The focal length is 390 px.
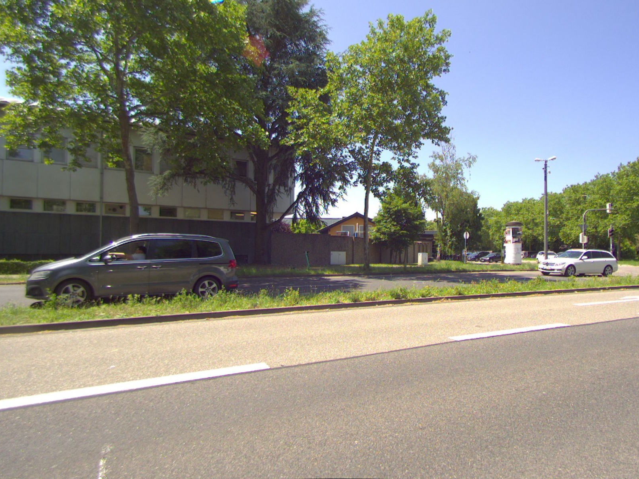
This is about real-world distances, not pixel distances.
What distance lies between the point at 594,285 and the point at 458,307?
8212 mm

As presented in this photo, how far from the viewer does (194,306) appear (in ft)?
26.9

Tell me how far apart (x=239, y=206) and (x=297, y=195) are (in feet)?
16.2

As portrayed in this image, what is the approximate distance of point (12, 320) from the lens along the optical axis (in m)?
6.88

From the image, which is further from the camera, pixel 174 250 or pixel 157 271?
pixel 174 250

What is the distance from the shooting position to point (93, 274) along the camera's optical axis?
9369 mm

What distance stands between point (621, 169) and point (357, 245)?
174ft

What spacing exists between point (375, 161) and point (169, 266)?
12452 millimetres

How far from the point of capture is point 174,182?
26.0m

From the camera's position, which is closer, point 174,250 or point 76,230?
point 174,250

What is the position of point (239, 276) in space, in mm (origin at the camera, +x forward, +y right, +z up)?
(10947, -2177, -963)

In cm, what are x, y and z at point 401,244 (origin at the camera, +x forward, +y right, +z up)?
(3464, 731, -41)

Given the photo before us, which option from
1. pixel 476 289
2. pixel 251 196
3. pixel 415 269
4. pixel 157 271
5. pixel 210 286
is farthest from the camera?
pixel 251 196

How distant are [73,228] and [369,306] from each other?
21.7 m

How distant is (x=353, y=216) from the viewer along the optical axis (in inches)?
2573

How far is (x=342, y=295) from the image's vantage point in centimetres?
1005

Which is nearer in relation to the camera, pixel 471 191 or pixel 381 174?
pixel 381 174

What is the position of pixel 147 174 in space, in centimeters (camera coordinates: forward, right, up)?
(2538, -1069, 393)

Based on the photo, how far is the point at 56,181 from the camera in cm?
2331

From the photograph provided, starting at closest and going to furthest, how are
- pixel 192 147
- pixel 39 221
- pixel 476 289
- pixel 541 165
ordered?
pixel 476 289, pixel 192 147, pixel 39 221, pixel 541 165

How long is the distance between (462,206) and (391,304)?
34.7m

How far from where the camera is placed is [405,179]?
2120 cm

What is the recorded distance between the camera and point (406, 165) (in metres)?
20.6
